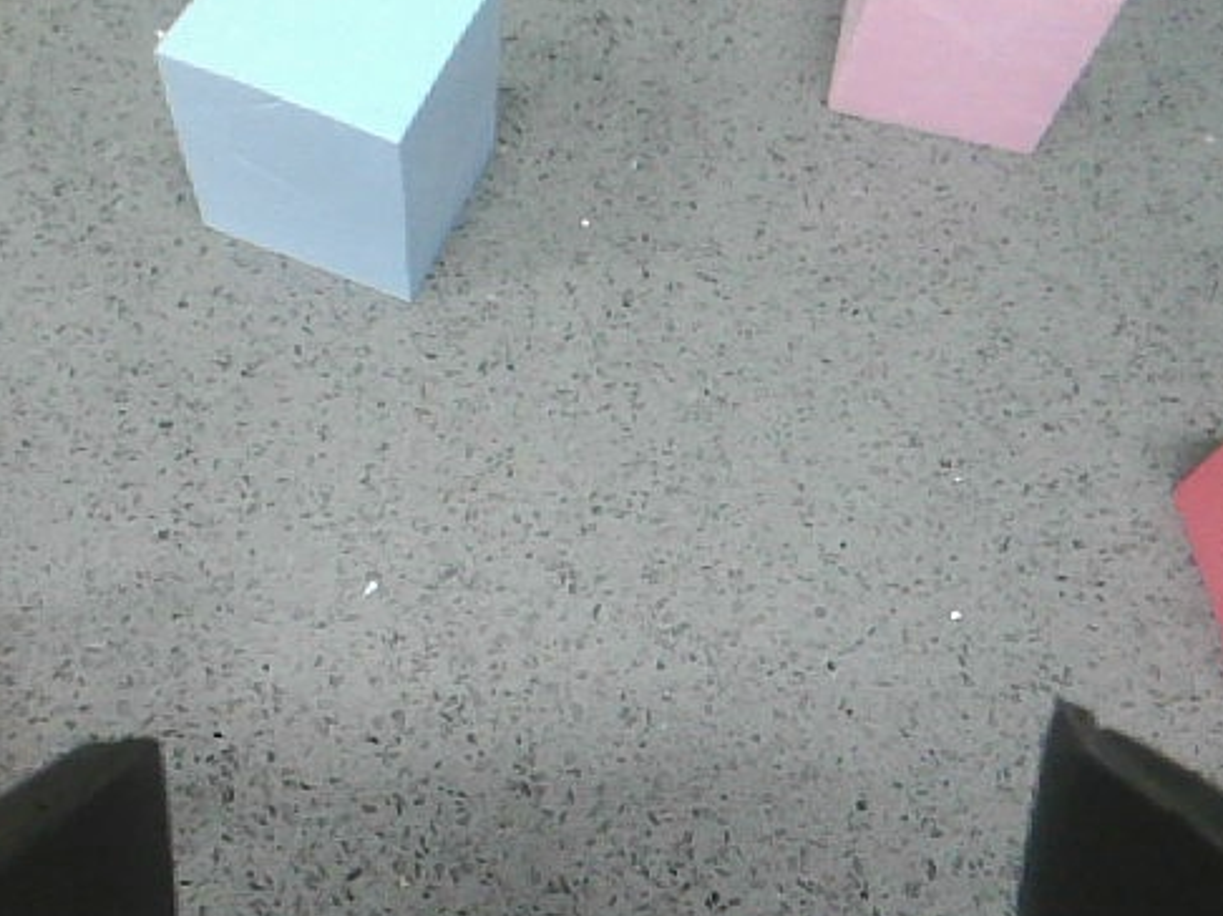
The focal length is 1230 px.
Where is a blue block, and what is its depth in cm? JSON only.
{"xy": [330, 99], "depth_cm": 27.6}
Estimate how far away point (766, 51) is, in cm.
37.7
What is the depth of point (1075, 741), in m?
0.092
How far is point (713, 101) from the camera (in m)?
0.367
